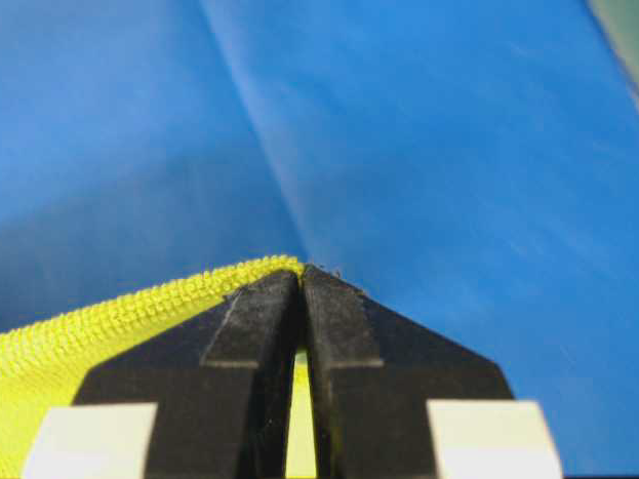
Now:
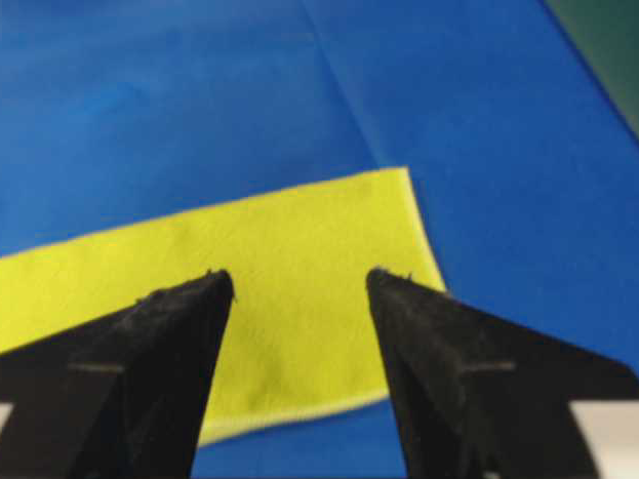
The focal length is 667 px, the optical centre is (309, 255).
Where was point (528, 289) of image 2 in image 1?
[428, 277]
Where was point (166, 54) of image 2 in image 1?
out of view
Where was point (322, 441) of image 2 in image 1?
out of view
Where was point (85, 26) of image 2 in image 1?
out of view
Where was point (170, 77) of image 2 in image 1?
out of view
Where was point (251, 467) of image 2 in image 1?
out of view
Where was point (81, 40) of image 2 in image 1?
out of view
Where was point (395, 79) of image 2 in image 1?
out of view
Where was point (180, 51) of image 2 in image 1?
out of view
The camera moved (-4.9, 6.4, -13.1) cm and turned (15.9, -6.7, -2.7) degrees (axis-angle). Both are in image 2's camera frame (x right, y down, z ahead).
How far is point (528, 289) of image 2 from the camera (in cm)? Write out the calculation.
In image 1: (428, 277)
Lens distortion: small
With the camera's turn undone = (428, 277) rotated by (-15.9, 6.7, 2.7) degrees = (514, 481)
Disparity in y = 481 - 289 = 192 px
Pixels from centre = 481 - 255 = 226 px
Depth = (focal length × move down - pixels from centre × move ahead) / disparity = (667 × 6.4 - 226 × (-13.1)) / 192 = (4268.8 - (-2960.6)) / 192 = 7229.4 / 192 = 37.7 cm
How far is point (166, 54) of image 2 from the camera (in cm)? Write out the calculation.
In image 1: out of view, so can't triangulate
Depth ≈ 47.6 cm
